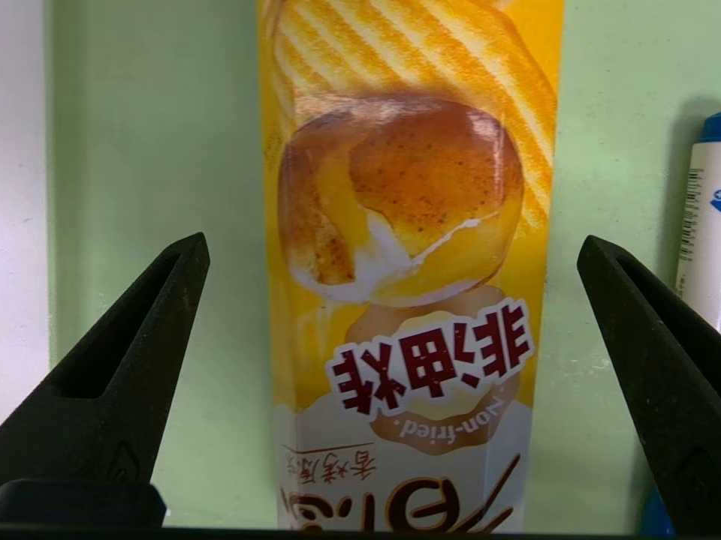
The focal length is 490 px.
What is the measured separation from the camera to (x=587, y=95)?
0.468 feet

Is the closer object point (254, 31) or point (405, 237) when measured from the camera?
point (405, 237)

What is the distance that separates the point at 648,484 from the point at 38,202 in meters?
0.230

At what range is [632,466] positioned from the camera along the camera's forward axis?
161 millimetres

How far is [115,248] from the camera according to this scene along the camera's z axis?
0.167 meters

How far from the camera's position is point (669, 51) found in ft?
0.454

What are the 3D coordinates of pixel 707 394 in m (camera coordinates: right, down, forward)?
(0.052, 0.019, 0.074)

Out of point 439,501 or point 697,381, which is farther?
point 439,501

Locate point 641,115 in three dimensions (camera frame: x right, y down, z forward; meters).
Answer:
(0.081, -0.045, 0.142)

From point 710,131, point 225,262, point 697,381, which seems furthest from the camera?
point 225,262

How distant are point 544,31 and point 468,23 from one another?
0.015 metres

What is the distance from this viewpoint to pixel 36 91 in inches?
6.38

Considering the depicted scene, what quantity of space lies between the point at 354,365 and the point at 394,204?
0.034 meters

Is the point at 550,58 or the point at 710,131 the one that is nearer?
the point at 550,58

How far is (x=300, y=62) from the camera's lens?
9.1 cm

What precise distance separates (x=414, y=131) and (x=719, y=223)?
0.311 feet

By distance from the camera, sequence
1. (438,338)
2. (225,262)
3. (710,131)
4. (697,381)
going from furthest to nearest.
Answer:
(225,262)
(710,131)
(438,338)
(697,381)

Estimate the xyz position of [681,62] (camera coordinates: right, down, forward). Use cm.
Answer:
(9.0, -5.9, 13.8)

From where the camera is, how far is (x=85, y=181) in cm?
16.4

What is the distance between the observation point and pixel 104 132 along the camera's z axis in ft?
0.526

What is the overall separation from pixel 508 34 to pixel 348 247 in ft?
0.157

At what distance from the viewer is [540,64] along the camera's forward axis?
90mm

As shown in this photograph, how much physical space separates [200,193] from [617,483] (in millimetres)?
169
